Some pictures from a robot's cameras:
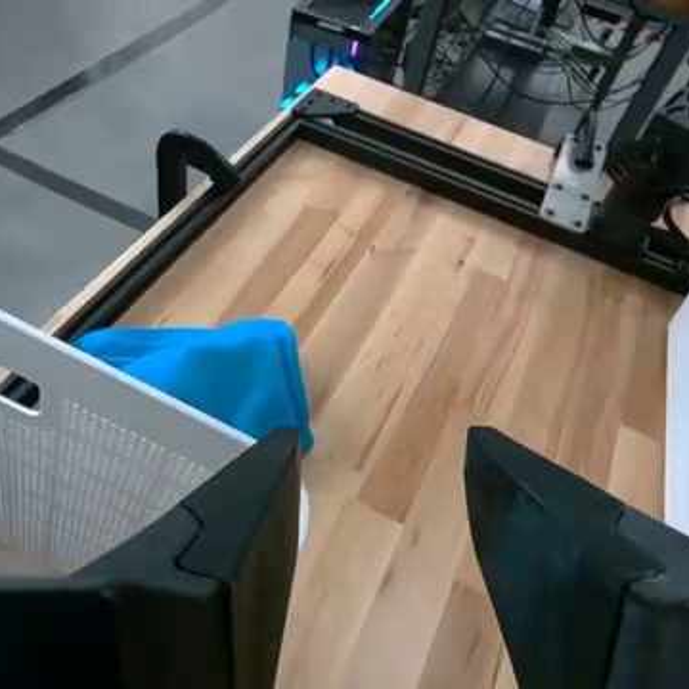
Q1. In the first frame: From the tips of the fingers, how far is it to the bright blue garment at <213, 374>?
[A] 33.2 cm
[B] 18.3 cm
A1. [A]

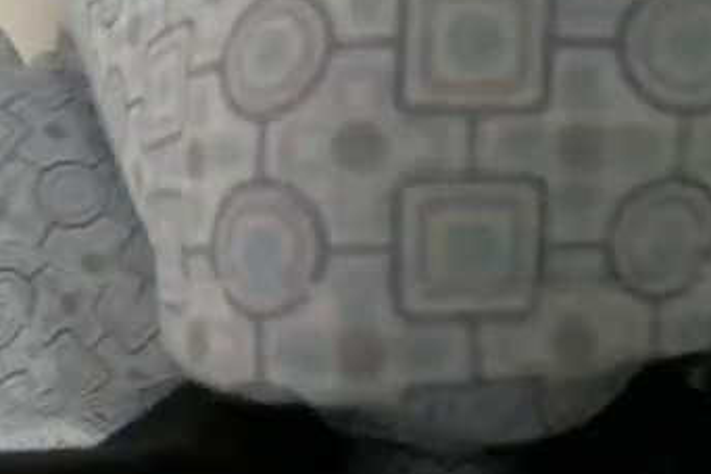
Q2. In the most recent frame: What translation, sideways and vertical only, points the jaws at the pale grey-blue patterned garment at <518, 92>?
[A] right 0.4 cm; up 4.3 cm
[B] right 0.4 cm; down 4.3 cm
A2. [A]

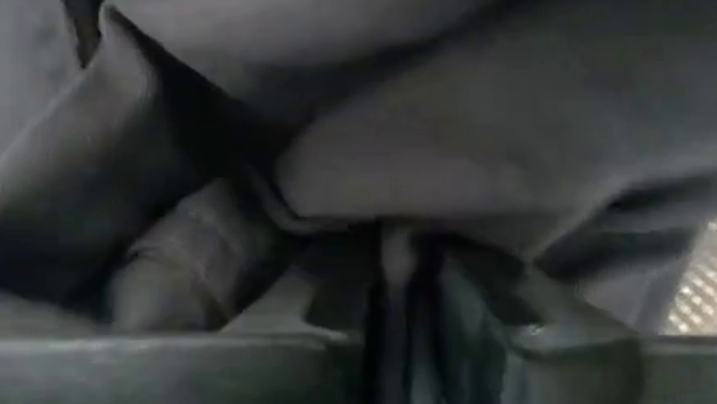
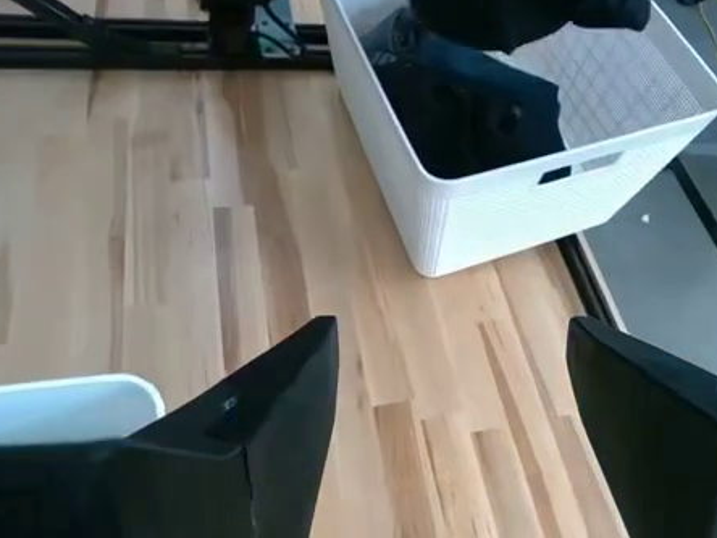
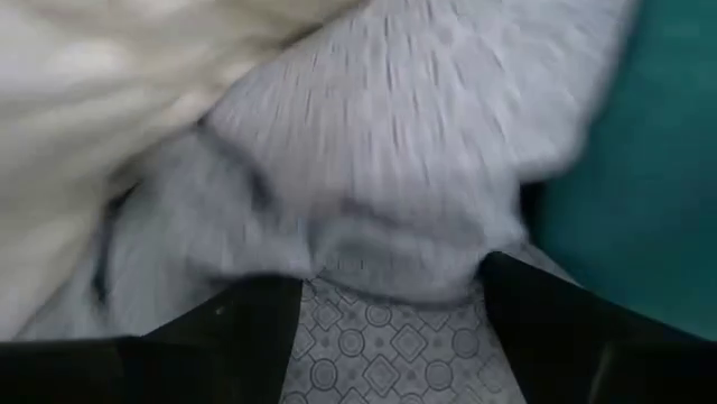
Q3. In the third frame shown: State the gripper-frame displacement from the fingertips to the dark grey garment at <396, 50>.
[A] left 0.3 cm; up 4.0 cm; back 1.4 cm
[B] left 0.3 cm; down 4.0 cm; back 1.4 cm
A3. [A]

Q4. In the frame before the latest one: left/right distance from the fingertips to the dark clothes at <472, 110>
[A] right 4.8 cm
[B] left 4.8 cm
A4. [A]

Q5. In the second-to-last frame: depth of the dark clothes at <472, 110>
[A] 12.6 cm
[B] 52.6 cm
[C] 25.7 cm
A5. [B]

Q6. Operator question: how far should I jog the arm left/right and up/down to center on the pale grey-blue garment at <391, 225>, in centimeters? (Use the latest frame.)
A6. left 0.4 cm; up 1.9 cm

